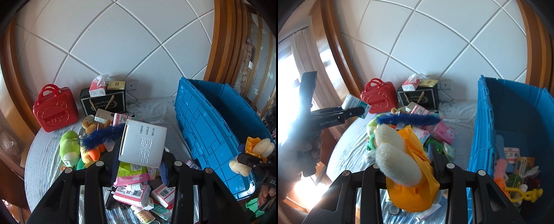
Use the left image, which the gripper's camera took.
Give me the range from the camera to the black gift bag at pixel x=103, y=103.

Close to 62.3 cm.

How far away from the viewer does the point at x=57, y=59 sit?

Close to 45.8 cm.

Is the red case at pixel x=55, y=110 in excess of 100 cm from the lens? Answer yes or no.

No.

